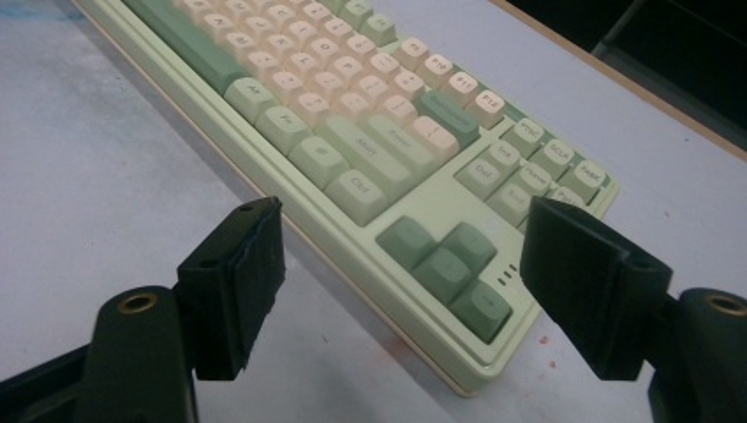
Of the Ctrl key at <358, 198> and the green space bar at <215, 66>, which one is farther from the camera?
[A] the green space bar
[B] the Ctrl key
A
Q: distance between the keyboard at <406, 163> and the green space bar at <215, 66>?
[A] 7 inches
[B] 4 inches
B
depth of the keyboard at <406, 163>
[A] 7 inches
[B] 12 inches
A
